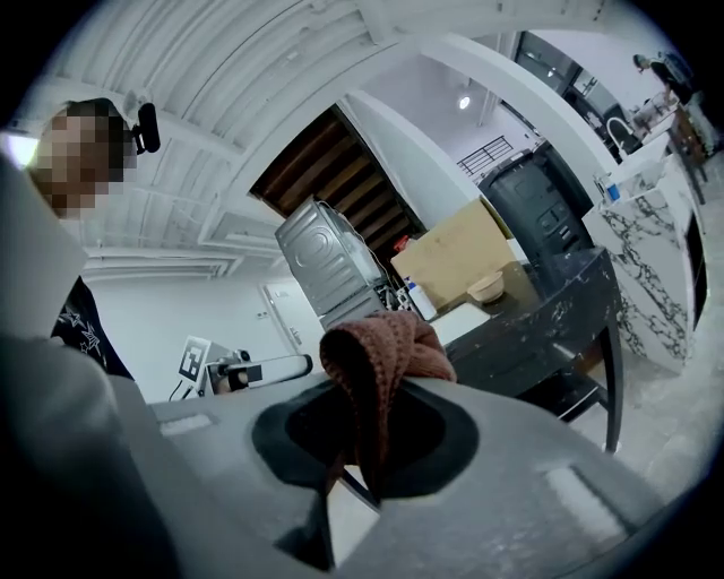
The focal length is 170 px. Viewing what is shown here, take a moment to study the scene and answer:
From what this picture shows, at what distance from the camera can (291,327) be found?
9.097ft

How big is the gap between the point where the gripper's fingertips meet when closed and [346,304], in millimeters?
1090

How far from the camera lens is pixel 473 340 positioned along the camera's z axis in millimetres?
312

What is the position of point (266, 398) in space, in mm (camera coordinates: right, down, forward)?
(-44, 49, 60)

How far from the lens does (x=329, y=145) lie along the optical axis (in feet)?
5.079

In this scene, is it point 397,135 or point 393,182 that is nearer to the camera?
point 397,135

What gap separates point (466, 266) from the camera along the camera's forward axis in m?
0.723

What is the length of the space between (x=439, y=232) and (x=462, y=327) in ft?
1.579

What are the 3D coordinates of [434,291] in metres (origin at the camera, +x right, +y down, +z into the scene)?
(0.323, 0.025, 0.773)

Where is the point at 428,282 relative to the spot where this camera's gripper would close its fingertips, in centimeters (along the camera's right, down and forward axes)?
(29.7, -7.0, 67.1)

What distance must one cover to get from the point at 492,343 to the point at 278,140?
77.71 inches

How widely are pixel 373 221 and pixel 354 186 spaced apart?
1.967ft

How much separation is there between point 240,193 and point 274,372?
199.8 centimetres

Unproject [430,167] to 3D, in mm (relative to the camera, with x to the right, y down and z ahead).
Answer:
(443, -817, 1008)

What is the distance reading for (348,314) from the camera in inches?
46.59

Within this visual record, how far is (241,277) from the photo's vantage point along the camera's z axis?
246.5 centimetres

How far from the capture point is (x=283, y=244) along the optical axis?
4.357 feet

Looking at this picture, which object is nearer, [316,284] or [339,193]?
[316,284]

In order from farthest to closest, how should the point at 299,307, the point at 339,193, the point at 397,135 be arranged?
1. the point at 299,307
2. the point at 339,193
3. the point at 397,135

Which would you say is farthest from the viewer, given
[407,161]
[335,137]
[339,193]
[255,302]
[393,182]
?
[255,302]

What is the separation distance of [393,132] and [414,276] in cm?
119.1

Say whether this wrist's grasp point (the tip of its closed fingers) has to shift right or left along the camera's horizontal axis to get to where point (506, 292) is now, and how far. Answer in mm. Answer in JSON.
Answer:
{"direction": "right", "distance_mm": 409}

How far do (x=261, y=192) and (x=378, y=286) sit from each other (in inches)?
68.35

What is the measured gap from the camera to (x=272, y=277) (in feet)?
10.031

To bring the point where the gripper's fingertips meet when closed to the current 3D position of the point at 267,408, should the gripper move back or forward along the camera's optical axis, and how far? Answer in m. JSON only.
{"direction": "back", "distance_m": 0.052}

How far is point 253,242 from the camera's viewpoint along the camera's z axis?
211.0 centimetres

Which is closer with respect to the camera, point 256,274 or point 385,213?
point 385,213
